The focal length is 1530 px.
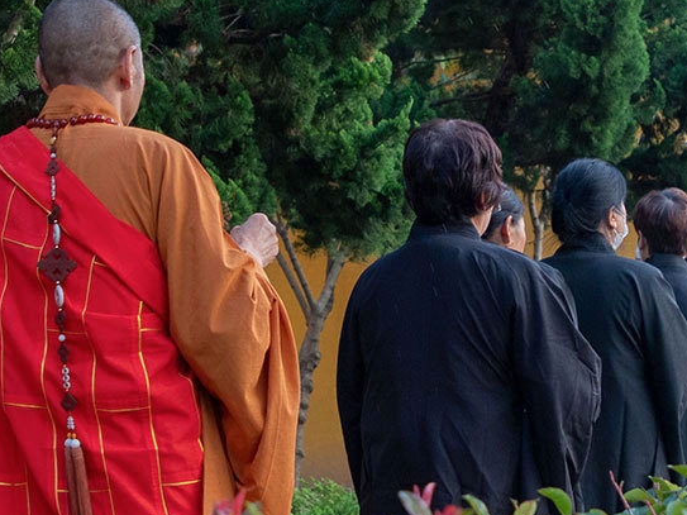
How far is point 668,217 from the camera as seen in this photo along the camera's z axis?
4861 millimetres

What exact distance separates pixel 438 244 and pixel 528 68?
13.7 ft

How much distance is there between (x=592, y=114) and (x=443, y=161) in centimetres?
370

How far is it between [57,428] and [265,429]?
16.9 inches

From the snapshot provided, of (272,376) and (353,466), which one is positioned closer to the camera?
(272,376)

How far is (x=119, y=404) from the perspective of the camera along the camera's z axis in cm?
315

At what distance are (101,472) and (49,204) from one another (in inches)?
22.6

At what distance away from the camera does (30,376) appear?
3184mm

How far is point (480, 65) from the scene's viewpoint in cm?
779

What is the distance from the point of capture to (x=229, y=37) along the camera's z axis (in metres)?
5.72

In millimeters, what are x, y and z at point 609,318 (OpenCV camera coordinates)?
(735, 167, 4220)

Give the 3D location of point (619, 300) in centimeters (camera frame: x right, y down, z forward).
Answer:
(76, 12, 421)

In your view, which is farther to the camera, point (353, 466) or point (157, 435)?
point (353, 466)

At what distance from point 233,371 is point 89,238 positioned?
41 cm

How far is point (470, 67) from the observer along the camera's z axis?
779 centimetres

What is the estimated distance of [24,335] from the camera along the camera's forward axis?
3197mm

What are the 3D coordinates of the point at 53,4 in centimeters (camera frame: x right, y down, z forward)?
(-66, -58, 349)

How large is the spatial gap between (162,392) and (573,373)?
101 centimetres

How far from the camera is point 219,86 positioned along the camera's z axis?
5.78 m

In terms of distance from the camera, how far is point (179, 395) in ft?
10.5
